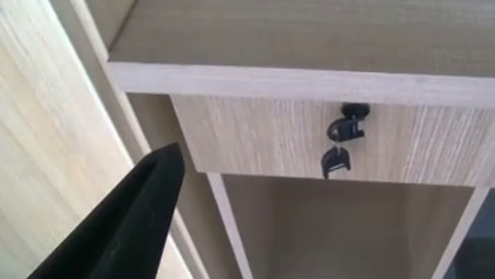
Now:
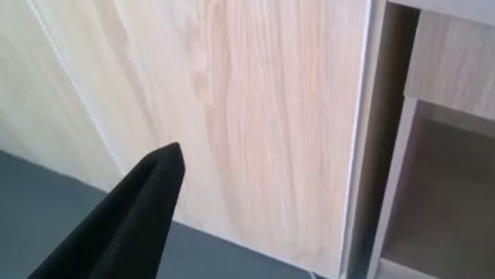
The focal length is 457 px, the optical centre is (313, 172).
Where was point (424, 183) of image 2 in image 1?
[296, 213]
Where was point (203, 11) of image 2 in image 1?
out of view
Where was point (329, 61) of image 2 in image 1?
[91, 162]
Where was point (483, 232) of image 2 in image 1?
[363, 249]
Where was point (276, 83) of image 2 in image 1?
[49, 192]
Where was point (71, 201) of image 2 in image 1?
out of view
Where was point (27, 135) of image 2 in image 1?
out of view
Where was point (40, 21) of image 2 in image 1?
out of view
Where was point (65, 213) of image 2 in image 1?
out of view
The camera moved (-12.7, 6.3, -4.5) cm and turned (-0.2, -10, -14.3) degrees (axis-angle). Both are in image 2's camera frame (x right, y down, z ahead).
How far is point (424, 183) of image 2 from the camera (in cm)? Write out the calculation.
Same point in image 1: (296, 213)
Lens distortion: small
Corrected for the turn = (296, 213) rotated by (0.2, 10, 14.3) degrees = (366, 216)
Parallax in x = 366 − 424 = -58 px
Pixels from centre = 366 − 313 = 53 px
Depth = (focal length × move right − pixels from centre × move ahead) / parallax = (457 × (-12.7) − 53 × (-4.5)) / (-58) = (-5803.9 − (-238.5)) / (-58) = -5565.4 / (-58) = 96.0 cm
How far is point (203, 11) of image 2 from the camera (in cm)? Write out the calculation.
Same point in image 1: out of view, so can't triangulate
Depth ≈ 46.1 cm
